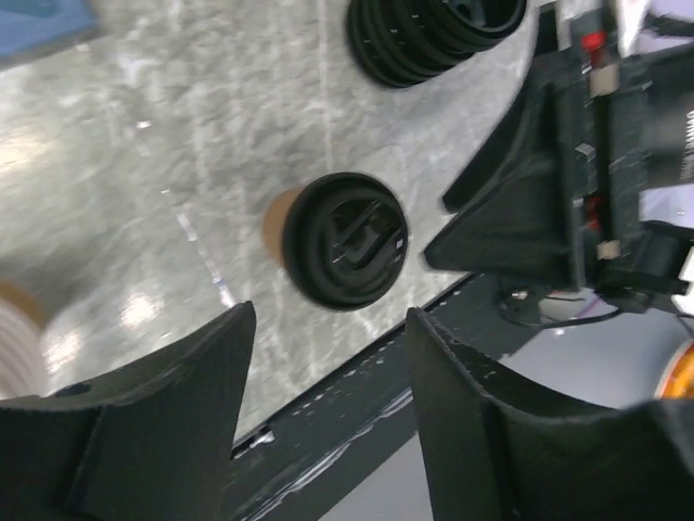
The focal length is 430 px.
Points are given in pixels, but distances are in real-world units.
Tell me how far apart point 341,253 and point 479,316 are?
275 mm

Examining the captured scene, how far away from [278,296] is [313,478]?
0.184 meters

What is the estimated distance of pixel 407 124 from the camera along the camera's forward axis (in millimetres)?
389

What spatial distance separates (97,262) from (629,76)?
0.313m

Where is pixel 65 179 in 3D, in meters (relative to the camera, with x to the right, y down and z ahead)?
(-0.182, -0.054, 0.274)

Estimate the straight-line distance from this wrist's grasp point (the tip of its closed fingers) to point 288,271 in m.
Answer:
0.108

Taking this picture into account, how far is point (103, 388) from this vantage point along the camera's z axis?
0.075 meters

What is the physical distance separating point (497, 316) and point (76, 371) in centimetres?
41.1

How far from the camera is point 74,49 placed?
0.864ft

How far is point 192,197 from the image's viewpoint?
31.3 cm

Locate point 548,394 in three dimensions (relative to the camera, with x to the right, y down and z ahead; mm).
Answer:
(36, 23, 75)

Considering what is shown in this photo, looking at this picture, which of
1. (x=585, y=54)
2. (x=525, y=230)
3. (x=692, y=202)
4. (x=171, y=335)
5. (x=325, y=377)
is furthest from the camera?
(x=692, y=202)

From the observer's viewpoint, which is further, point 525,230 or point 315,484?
point 315,484

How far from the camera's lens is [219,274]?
33.2 cm

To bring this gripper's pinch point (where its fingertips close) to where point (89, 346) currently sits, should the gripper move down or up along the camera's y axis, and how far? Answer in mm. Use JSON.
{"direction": "down", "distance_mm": 41}

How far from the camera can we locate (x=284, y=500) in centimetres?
39.3

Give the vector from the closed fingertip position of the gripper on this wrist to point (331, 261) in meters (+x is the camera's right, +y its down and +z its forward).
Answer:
(-0.002, -0.019, 0.101)

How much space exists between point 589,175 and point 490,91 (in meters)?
0.310

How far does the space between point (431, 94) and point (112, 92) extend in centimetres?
26.6

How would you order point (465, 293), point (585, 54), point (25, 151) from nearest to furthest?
1. point (585, 54)
2. point (25, 151)
3. point (465, 293)

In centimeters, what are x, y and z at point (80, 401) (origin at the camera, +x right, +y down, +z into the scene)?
(-4.1, 2.1, 6.5)

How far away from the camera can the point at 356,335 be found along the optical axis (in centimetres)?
40.4

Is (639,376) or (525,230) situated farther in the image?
(639,376)

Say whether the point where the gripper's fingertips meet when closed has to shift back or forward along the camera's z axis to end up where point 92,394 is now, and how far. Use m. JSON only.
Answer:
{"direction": "back", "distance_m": 0.078}

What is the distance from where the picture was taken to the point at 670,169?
0.553 ft

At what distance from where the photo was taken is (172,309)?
320mm

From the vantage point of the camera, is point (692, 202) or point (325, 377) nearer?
point (325, 377)
